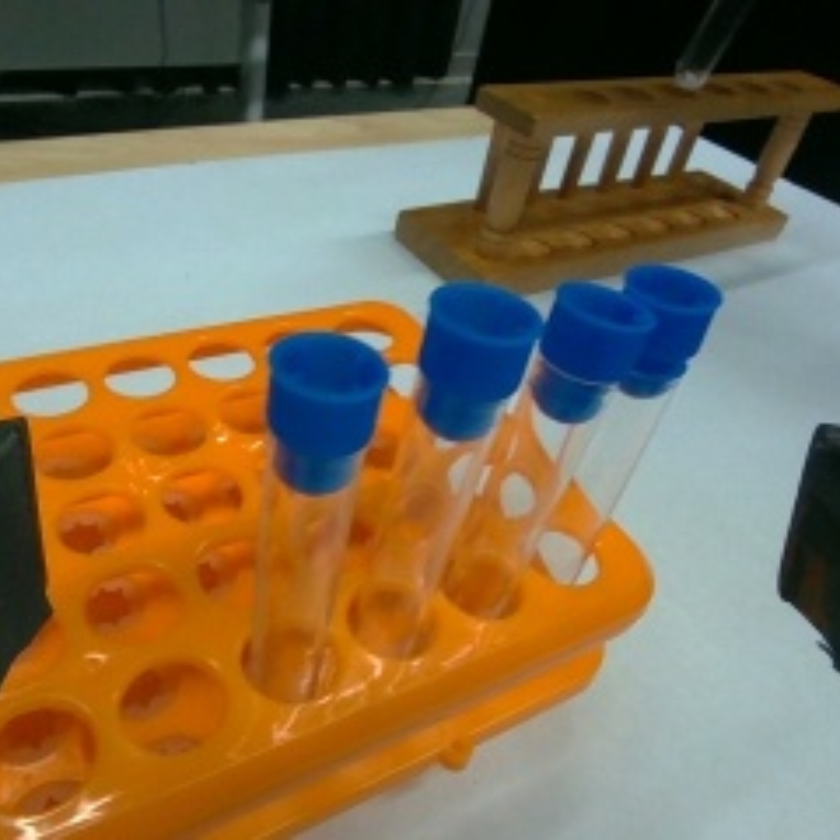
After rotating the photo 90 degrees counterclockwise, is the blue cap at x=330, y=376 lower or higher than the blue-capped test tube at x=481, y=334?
lower
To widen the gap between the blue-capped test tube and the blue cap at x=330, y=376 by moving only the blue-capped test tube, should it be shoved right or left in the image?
right
